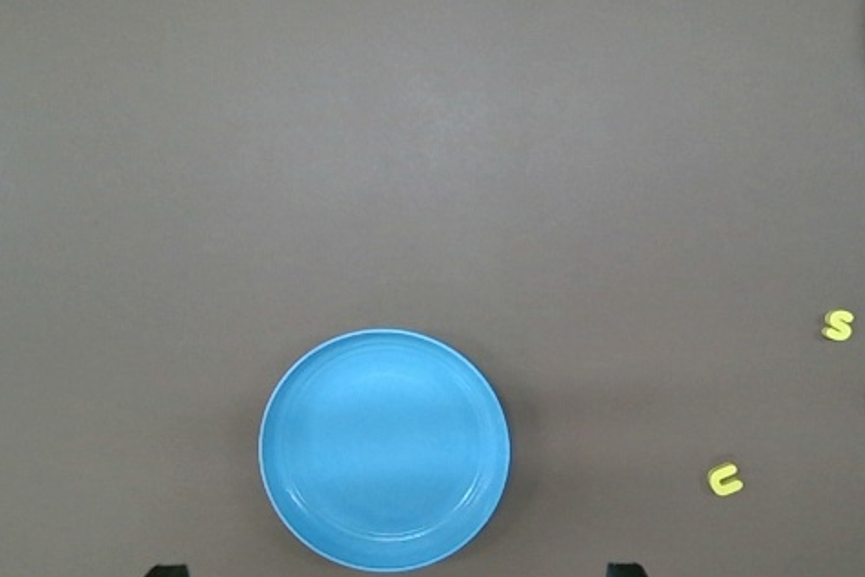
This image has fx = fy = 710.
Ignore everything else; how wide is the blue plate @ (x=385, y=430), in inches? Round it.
8 in.

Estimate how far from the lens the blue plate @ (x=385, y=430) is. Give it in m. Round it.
0.57 m.

